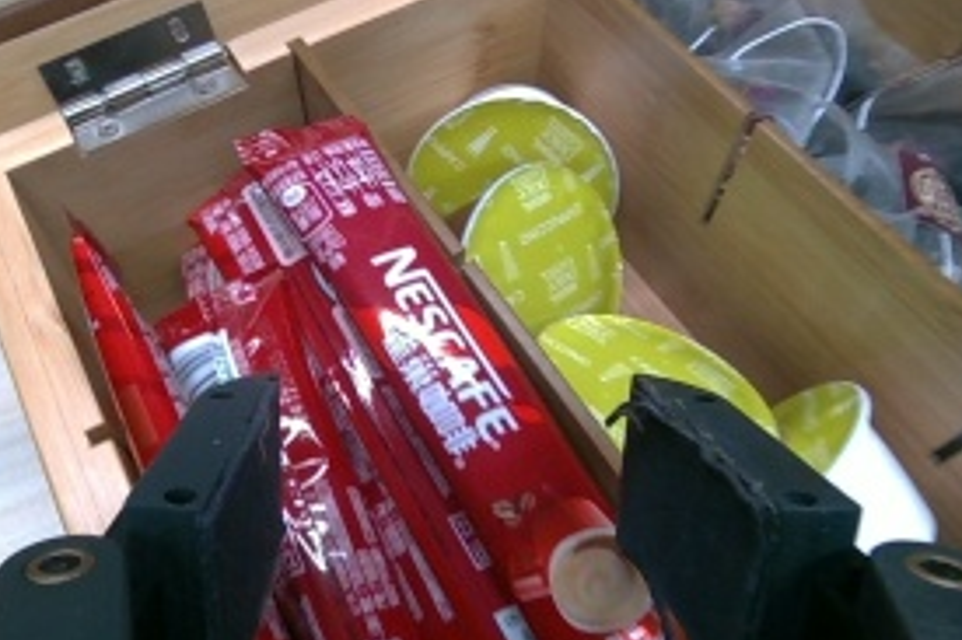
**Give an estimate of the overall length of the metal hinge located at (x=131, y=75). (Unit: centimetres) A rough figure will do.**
~4 cm

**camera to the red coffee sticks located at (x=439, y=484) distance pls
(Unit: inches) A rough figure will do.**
~5 in

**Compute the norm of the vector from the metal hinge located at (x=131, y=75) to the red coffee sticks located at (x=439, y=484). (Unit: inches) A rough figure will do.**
~5 in

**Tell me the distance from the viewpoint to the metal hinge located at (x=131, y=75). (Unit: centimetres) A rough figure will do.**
~17 cm

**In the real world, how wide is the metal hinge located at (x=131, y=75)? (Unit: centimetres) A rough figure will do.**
~2 cm

